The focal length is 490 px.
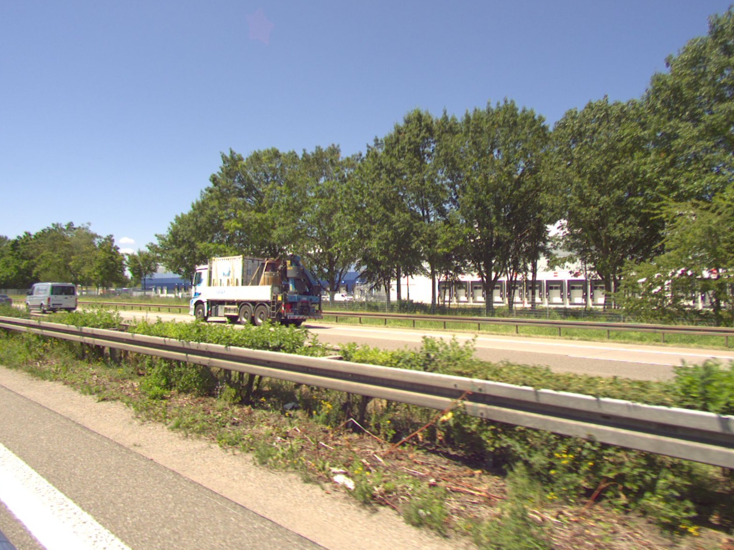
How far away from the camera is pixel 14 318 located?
40.3 feet

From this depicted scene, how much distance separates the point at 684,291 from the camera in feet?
83.7

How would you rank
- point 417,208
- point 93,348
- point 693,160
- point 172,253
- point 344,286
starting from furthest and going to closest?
point 172,253
point 417,208
point 693,160
point 344,286
point 93,348

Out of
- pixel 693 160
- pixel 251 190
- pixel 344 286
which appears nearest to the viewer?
pixel 344 286

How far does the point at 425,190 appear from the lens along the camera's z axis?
42.3m

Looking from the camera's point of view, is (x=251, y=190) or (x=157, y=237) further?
(x=157, y=237)

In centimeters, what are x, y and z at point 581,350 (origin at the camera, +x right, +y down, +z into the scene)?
(671, 229, 1522)

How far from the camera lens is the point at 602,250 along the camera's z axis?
42.5 m

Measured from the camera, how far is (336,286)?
23554 millimetres

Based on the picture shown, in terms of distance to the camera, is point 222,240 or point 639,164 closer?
point 639,164

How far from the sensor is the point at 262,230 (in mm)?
56834

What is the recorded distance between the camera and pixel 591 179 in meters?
33.5

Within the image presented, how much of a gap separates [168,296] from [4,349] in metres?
63.9

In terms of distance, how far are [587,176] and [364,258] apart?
22768 mm

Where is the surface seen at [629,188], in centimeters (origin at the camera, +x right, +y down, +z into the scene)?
(1739, -558, 3251)

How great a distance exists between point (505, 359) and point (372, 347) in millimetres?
4203

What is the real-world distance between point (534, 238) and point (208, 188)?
39144 millimetres

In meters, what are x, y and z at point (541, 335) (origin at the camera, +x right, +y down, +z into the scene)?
(7.66, 2.61, 21.43)

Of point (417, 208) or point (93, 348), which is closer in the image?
point (93, 348)

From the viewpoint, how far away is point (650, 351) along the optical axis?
15.6m

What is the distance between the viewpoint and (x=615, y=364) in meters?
11.6

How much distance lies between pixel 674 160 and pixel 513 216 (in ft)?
58.8

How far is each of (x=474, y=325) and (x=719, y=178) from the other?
15075mm
